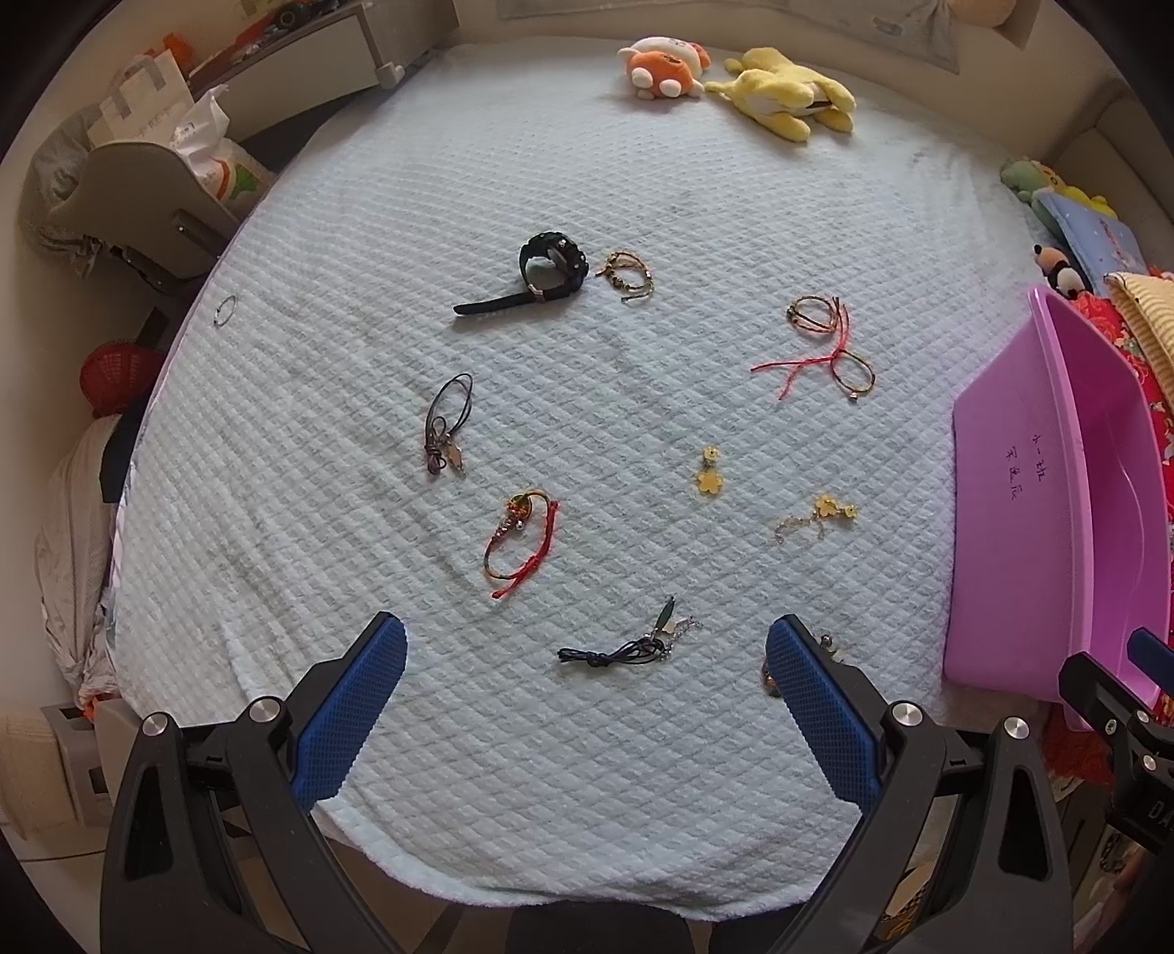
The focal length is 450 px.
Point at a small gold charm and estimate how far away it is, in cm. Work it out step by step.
Pixel: (711, 481)
Opposite edges: (705, 447), (712, 494)
Span in pixels = √((712 − 705)² + (494 − 447)²) = 48 px
Physical span ≈ 3.8 cm
Distance from the camera = focal length × physical span ÷ span in pixels = 450 × 3.8 ÷ 48 = 35.6 cm
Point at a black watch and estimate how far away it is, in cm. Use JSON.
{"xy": [552, 246], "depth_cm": 38.9}
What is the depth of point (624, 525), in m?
0.348
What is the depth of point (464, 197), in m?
0.468
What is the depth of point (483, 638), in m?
0.326
